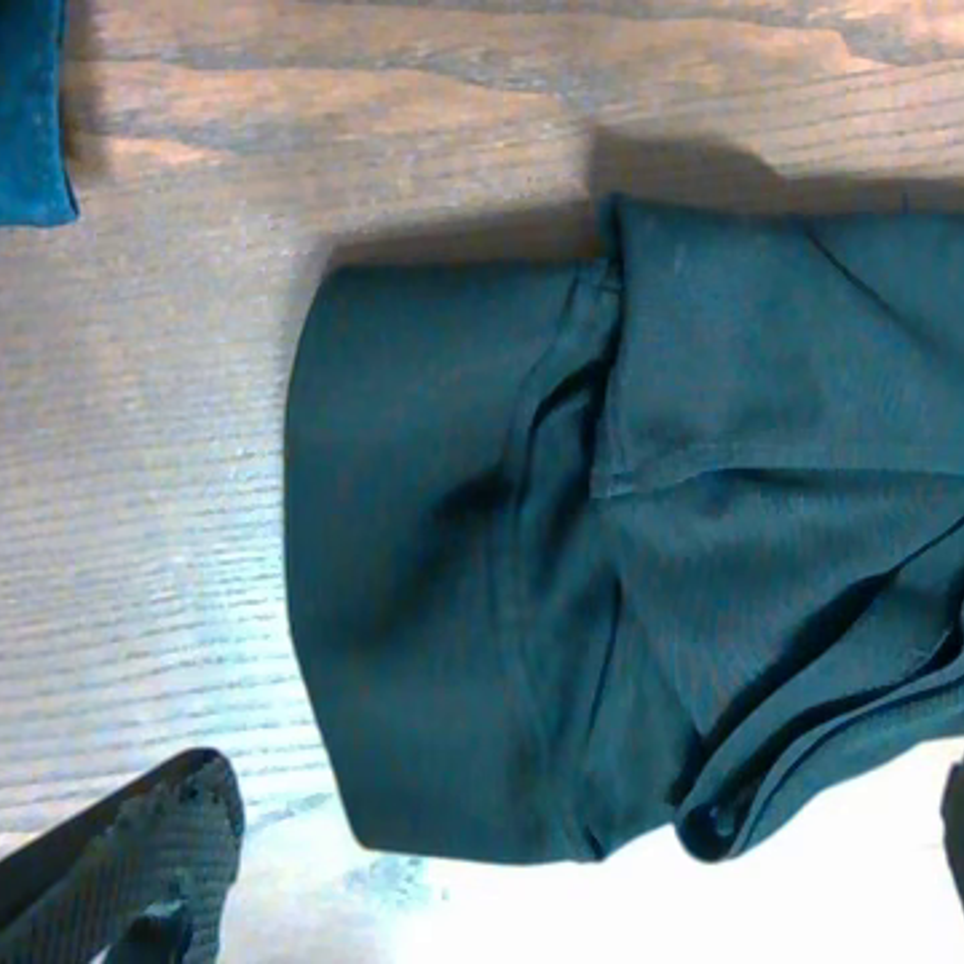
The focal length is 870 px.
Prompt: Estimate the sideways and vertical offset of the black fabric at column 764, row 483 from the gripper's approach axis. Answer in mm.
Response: Move 49 mm right and 37 mm down.

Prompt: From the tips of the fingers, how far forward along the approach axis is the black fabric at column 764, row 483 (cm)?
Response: That'd be 15.3 cm.

